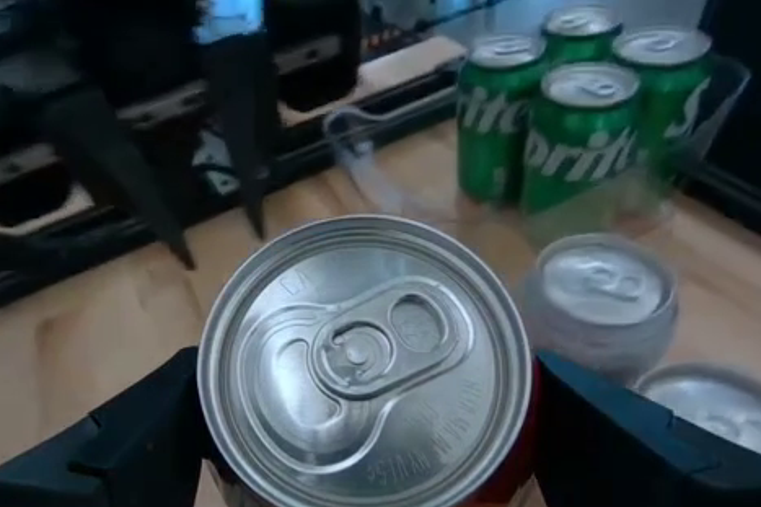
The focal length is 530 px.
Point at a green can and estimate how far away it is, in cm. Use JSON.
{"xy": [504, 67], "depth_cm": 37.6}
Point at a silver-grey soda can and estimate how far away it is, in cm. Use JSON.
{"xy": [598, 300], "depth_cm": 22.5}
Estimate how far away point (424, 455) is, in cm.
8.0
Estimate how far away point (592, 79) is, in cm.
34.0
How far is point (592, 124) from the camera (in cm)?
32.3
